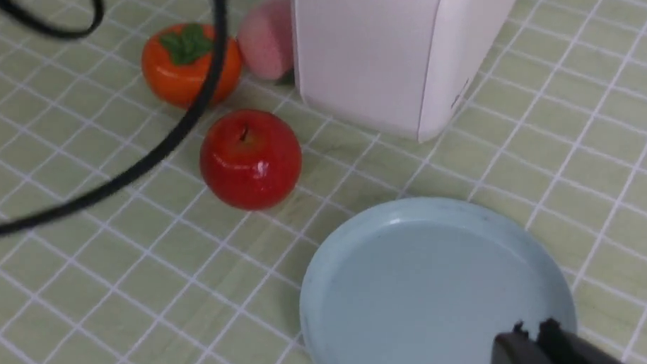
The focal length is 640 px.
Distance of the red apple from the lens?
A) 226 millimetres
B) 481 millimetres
B
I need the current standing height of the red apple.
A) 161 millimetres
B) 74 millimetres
B
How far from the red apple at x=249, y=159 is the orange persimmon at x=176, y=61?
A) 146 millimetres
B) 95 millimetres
A
